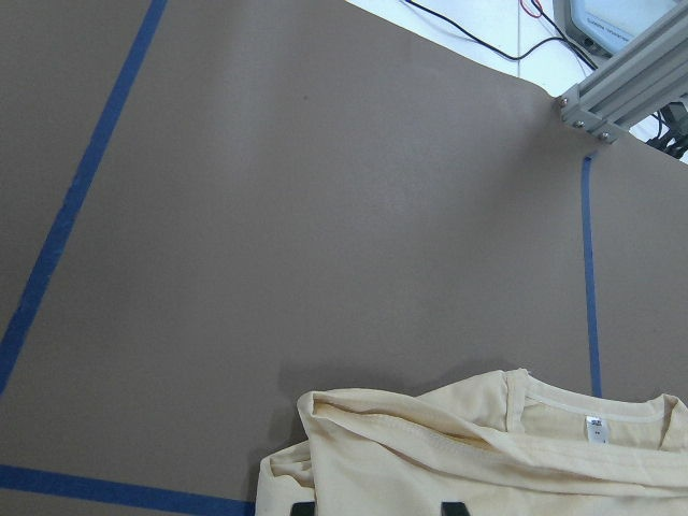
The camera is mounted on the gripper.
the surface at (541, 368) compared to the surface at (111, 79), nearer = surface at (111, 79)
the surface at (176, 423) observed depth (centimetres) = 27
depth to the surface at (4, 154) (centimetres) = 29
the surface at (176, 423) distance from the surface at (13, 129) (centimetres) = 20
